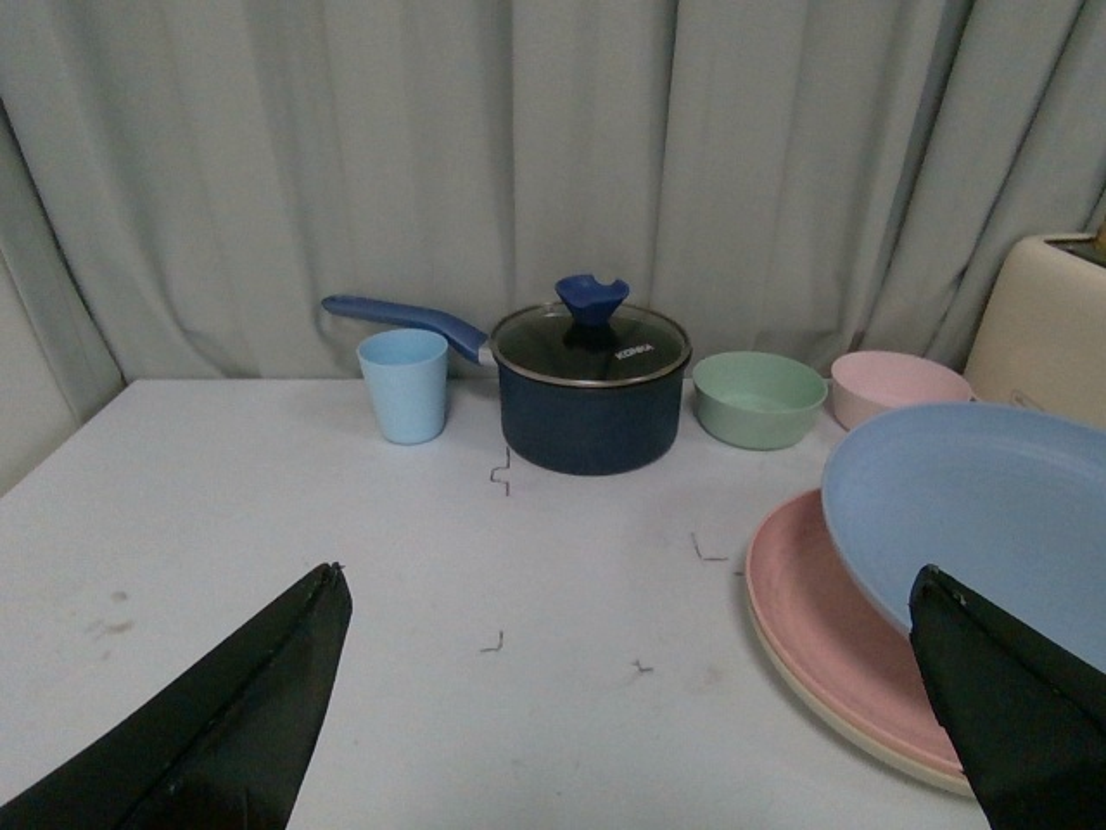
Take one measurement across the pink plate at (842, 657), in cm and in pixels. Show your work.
Real size ~ 17.1 cm
Edge pixels: (764, 521), (912, 775)
Apparent size = sqrt((912 - 764)**2 + (775 - 521)**2) = 294 px
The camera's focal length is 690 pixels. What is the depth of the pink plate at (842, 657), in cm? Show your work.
Distance from the camera = focal length * real size / apparent size = 690 * 17.1 / 294 = 40.1 cm
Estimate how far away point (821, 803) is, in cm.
33.2
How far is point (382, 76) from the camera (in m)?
0.543
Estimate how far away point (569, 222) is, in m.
0.618
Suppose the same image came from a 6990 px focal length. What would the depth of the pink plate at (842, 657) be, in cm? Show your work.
Distance from the camera = focal length * real size / apparent size = 6990 * 17.1 / 294 = 406.6 cm
